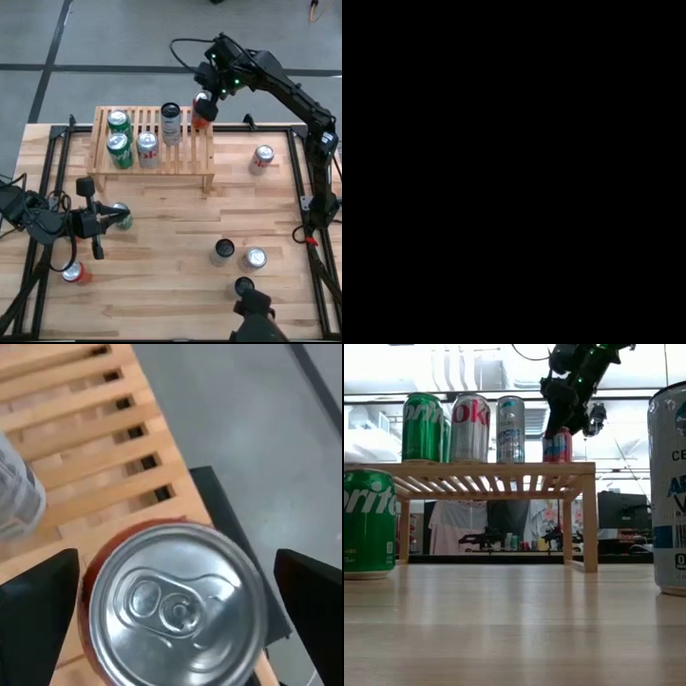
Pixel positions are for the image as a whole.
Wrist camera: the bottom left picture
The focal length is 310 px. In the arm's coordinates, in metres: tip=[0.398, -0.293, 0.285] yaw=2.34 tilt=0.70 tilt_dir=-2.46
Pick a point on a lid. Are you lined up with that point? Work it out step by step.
Lid: at (175, 600)
Spot straight below the gripper: (185, 564)
Offset right in the picture: about -0.008 m
Offset up in the picture: about -0.014 m
Picture right, in the arm's axes = (cos(yaw), sin(yaw)) = (cos(2.34), sin(2.34)) = (-0.696, 0.718)
Picture up, in the arm's axes = (-sin(yaw), cos(yaw)) = (-0.718, -0.696)
Move = offset right * picture right + offset up * picture up = -0.008 * (-0.696, 0.718) + (-0.014) * (-0.718, -0.696) = (0.016, 0.004) m
Goal = tip + move = (0.398, -0.293) + (0.016, 0.004) = (0.414, -0.289) m
Distance to move = sqrt(0.016^2 + 0.004^2) = 0.016 m
Lined up (within 0.02 m)? 0.016 < 0.02, so yes
